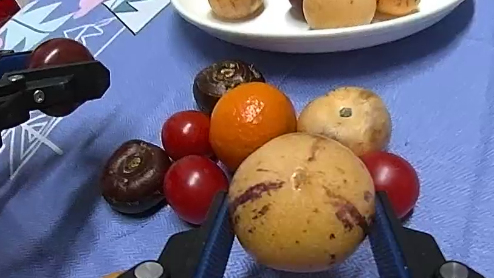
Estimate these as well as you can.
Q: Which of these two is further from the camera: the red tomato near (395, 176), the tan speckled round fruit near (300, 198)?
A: red tomato
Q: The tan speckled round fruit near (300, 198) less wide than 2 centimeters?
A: no
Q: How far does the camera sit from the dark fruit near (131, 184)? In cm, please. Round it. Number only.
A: 17
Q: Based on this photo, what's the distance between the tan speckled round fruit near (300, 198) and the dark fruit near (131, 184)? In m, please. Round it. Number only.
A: 0.11
